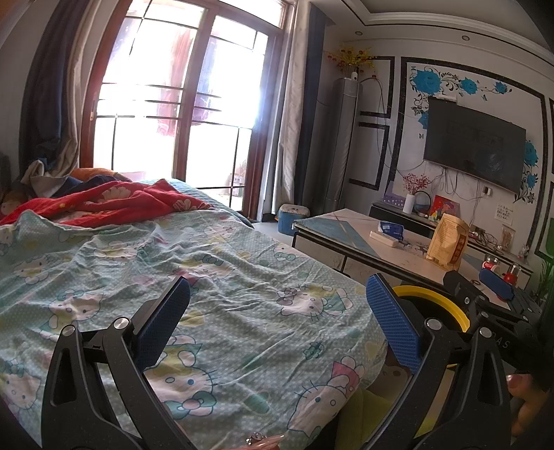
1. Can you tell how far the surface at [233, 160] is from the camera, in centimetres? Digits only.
207
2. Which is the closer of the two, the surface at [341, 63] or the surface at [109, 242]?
surface at [109, 242]
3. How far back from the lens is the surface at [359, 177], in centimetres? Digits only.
253
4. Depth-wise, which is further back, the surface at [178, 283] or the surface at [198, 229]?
surface at [198, 229]
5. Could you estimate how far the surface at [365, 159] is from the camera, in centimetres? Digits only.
244
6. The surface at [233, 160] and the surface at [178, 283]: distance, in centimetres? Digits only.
212
